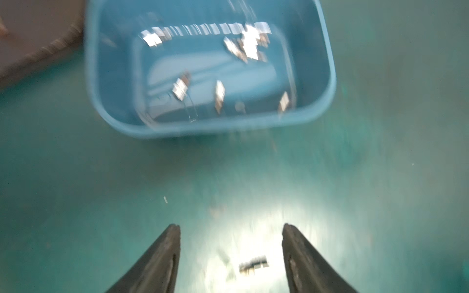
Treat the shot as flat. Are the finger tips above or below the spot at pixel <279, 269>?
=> above
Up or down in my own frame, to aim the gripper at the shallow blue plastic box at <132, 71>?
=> up
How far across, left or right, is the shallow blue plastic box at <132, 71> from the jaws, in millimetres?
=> left: 124 millimetres
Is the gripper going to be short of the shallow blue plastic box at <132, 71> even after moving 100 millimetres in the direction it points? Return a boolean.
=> true
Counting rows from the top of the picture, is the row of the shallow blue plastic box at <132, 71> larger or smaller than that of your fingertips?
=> smaller
